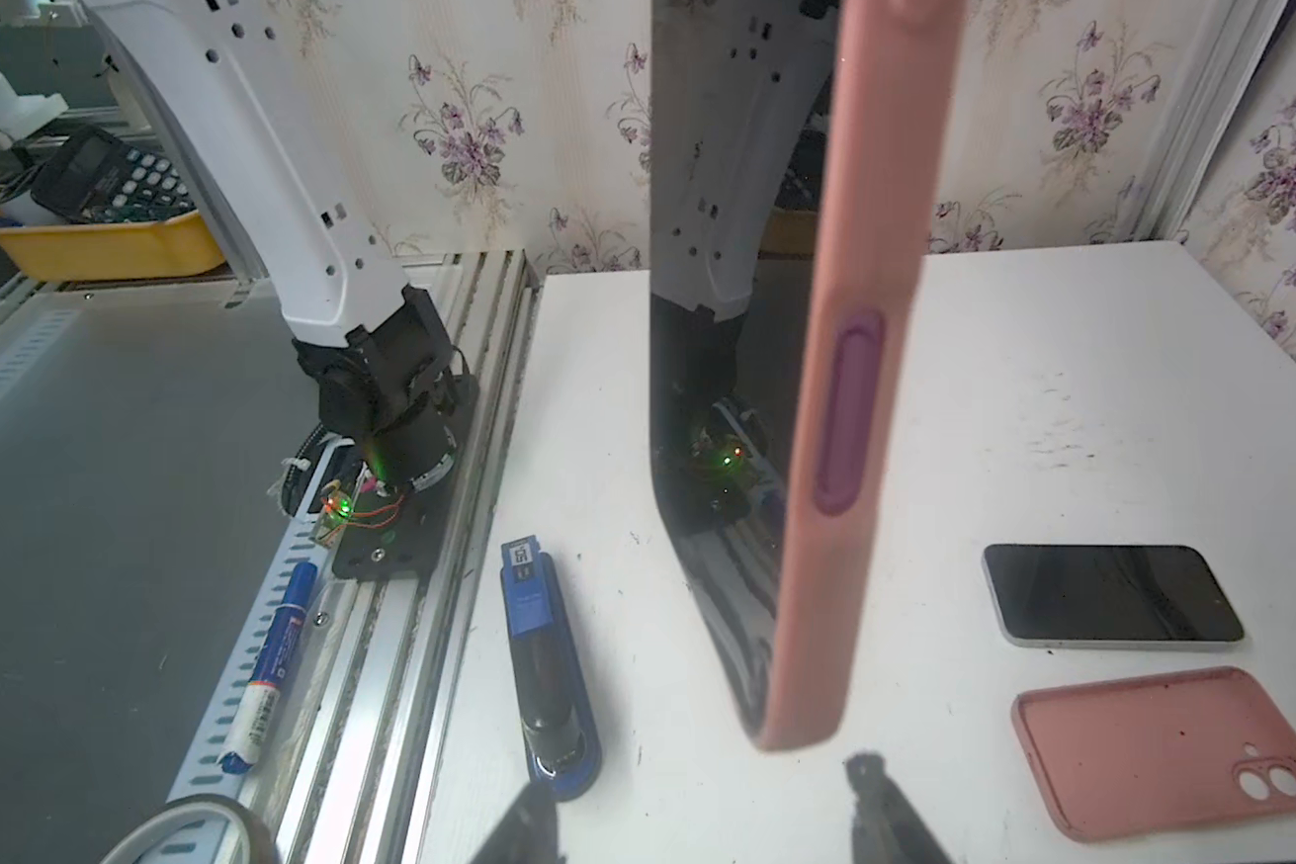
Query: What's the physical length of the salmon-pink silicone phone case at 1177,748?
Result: 15.5 centimeters
